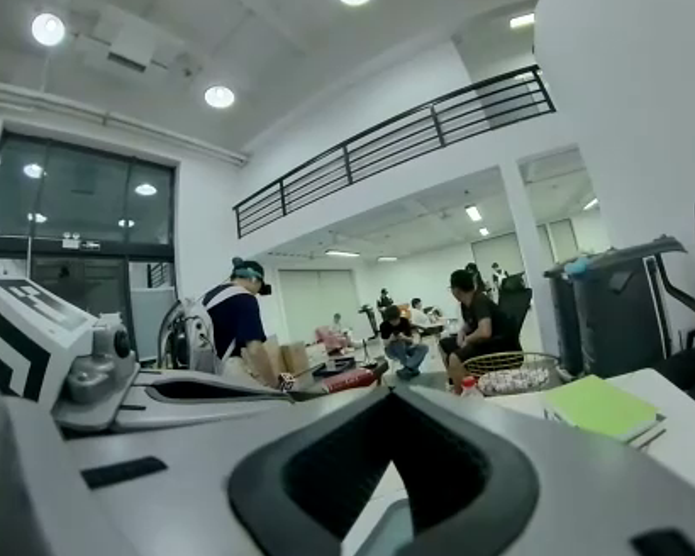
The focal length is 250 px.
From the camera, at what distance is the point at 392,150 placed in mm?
3450

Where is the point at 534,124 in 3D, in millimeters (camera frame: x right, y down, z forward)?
(2119, -1800, 2200)

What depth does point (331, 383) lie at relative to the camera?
4.618ft

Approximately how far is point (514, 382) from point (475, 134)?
9.438 ft

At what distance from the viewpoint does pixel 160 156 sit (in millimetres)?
4527

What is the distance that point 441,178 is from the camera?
9.598 feet

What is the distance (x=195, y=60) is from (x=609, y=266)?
238.77 inches

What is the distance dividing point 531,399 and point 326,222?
12.333 ft

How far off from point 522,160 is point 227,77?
518.0 centimetres

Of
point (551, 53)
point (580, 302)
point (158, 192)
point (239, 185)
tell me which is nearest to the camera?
point (580, 302)

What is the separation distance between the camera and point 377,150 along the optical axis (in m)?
3.578

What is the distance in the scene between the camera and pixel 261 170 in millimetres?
5313

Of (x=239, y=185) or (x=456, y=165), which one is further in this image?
(x=239, y=185)

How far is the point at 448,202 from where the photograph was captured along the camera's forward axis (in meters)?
3.865

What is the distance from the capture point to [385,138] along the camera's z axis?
3.510m

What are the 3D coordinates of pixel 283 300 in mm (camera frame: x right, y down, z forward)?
(-1561, 561, 6308)

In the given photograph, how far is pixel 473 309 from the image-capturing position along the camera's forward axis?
190.9 cm

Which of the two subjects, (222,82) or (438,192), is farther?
(222,82)

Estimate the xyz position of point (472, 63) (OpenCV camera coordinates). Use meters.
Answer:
(2.147, -3.968, 3.473)

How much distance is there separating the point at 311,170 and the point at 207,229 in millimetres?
2585

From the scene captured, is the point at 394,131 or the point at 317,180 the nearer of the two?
the point at 394,131

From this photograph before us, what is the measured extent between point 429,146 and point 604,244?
219.41 inches

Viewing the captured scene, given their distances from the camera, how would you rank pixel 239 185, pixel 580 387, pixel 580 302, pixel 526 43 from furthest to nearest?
pixel 239 185 → pixel 526 43 → pixel 580 302 → pixel 580 387
